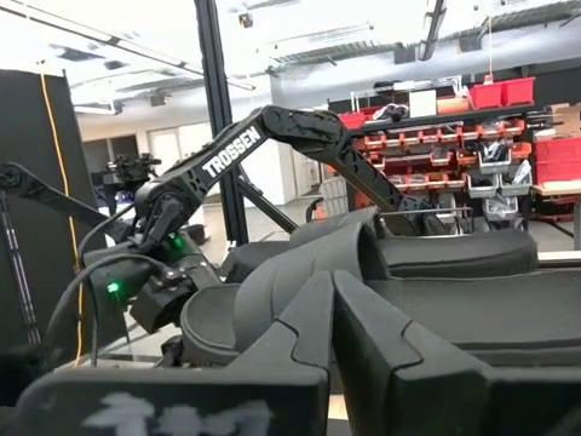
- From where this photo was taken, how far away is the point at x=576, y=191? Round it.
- Maybe 184 centimeters.
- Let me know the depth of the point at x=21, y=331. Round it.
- Estimated at 212 centimeters.
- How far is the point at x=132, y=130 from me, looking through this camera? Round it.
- I'd estimate 485 centimeters.
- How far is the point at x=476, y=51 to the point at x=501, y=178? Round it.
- ~312 centimeters
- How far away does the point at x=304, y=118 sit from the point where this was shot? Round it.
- 55 centimeters.
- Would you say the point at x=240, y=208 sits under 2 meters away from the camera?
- Yep
